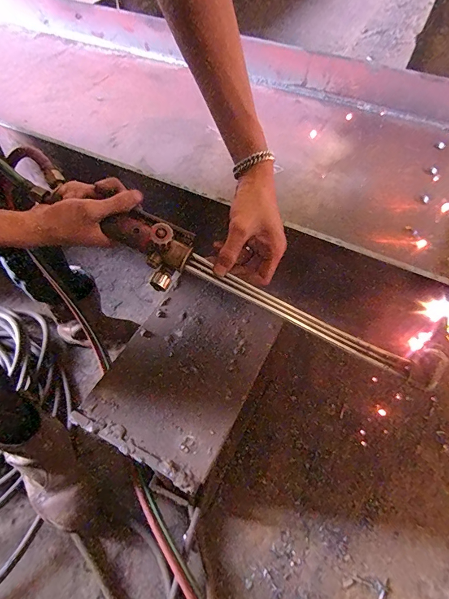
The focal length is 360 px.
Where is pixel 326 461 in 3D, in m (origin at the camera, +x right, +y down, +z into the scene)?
(0.233, 0.371, 0.833)

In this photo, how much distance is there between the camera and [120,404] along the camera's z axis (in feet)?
1.638

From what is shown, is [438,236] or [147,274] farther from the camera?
[147,274]

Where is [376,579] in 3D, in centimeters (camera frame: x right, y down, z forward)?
(29.1, 54.0, 70.8)

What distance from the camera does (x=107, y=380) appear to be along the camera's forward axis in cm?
52.7

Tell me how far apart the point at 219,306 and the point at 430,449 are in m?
0.642

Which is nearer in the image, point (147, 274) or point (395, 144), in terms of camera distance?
point (395, 144)

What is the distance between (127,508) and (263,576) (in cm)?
29.7

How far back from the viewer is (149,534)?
724mm

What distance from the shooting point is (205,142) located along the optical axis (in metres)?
0.699

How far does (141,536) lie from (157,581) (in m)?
0.080

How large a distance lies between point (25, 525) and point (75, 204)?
712mm

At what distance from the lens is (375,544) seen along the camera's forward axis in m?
0.740

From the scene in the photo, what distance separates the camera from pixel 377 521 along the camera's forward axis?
764 millimetres

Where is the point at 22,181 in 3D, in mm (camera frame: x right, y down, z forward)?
(-244, -142, 425)

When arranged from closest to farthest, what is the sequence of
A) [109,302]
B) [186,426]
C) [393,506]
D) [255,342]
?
[186,426]
[255,342]
[393,506]
[109,302]

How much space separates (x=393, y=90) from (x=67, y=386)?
3.261ft

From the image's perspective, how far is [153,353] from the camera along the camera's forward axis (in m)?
0.545

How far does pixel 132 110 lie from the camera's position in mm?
760

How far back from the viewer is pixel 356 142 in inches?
27.68

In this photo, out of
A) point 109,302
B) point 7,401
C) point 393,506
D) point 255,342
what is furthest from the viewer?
point 109,302

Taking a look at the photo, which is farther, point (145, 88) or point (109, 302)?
point (109, 302)

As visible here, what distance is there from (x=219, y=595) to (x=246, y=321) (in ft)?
1.752
